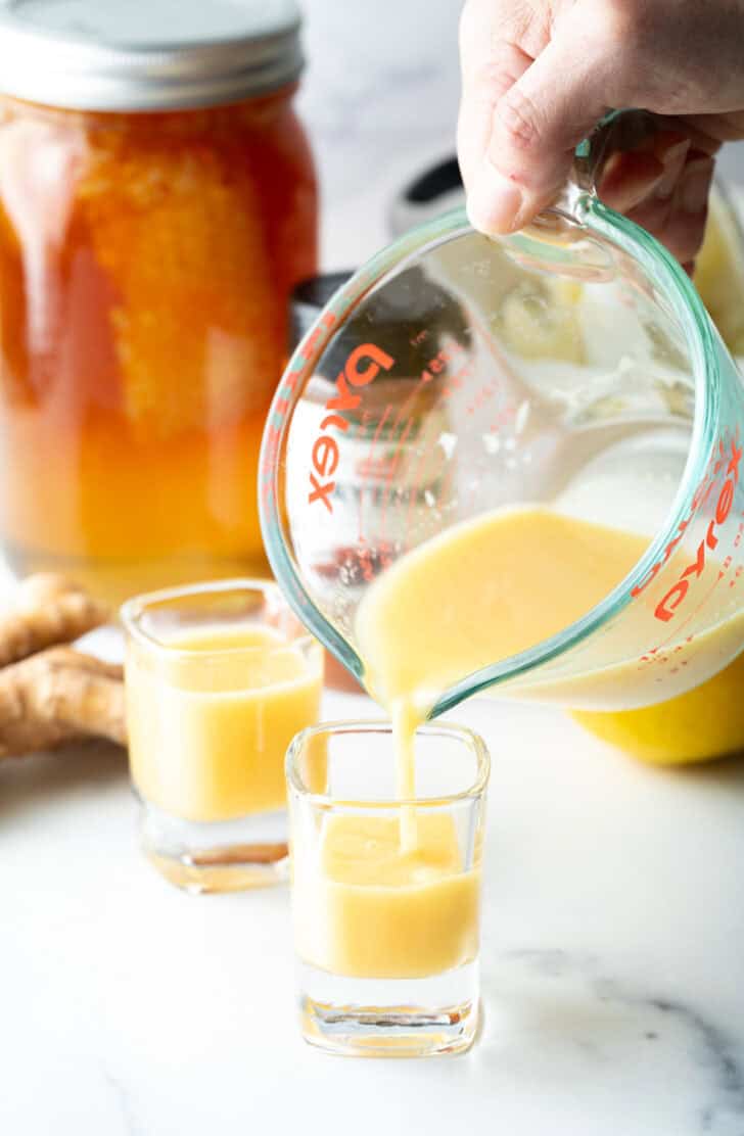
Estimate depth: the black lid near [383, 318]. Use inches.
24.2 in
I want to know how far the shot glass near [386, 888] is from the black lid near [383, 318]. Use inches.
5.5 in
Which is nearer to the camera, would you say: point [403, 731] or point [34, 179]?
Point [403, 731]
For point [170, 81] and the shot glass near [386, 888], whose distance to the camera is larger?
Point [170, 81]
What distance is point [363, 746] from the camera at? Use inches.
23.8 in
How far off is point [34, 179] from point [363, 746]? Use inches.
8.9 in
